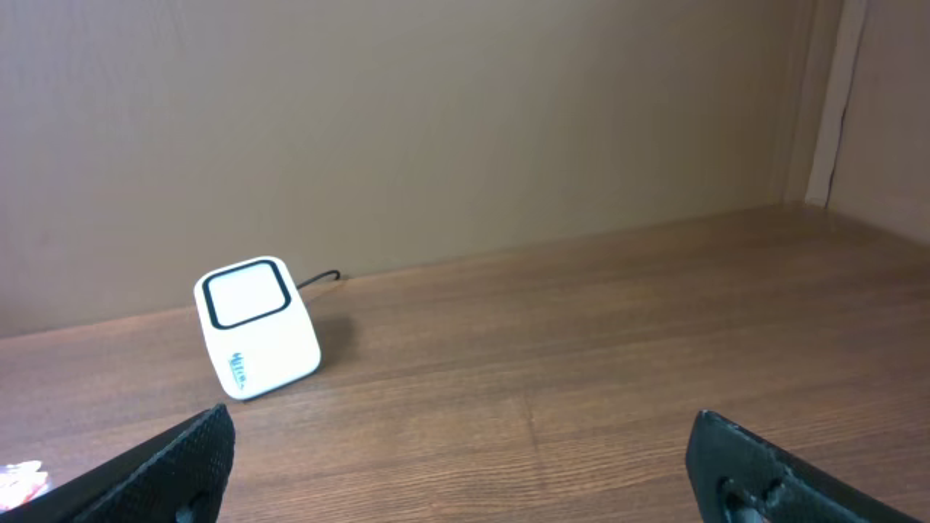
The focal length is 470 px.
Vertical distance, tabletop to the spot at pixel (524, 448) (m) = 0.00
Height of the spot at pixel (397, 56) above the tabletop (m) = 0.27
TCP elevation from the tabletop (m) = 0.19
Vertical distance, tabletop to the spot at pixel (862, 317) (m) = 0.00
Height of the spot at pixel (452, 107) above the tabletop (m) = 0.20
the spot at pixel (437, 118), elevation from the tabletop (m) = 0.19
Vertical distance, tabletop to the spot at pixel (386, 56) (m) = 0.27
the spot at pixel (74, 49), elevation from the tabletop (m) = 0.32
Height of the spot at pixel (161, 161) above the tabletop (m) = 0.19
